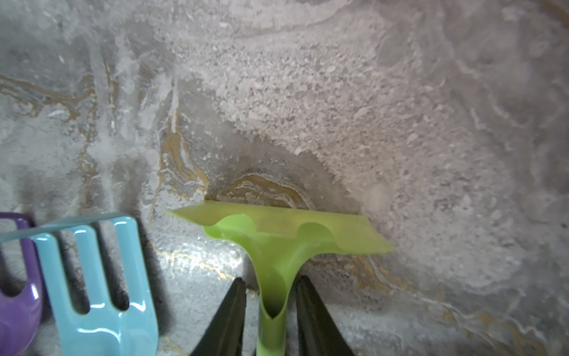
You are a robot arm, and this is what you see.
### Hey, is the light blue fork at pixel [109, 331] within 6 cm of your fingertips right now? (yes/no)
no

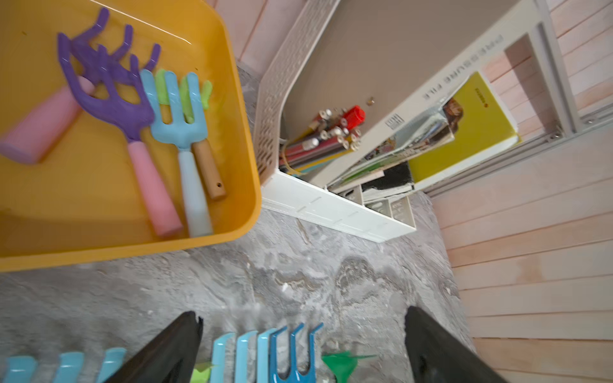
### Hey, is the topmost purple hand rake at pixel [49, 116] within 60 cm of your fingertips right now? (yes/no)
yes

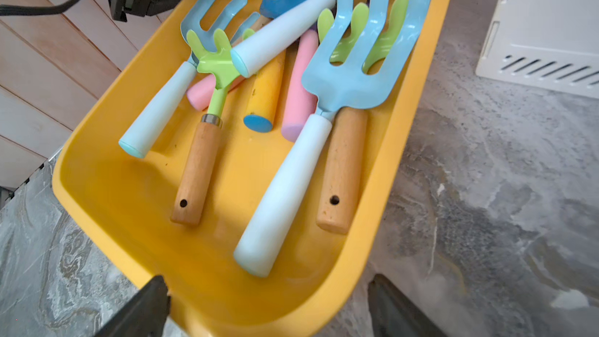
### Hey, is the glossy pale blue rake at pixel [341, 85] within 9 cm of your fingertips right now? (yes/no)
no

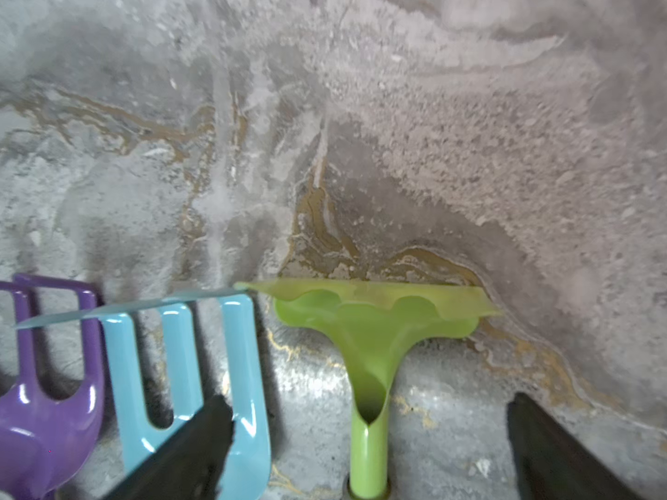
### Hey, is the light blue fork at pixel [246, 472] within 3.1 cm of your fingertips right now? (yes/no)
no

